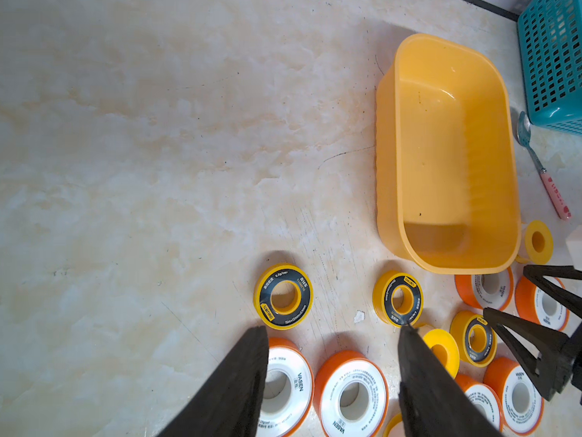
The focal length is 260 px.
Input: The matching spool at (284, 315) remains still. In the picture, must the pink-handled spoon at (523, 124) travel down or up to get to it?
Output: down
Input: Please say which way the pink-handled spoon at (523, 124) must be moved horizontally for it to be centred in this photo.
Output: left
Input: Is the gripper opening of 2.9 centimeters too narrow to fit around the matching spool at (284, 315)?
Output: Yes.
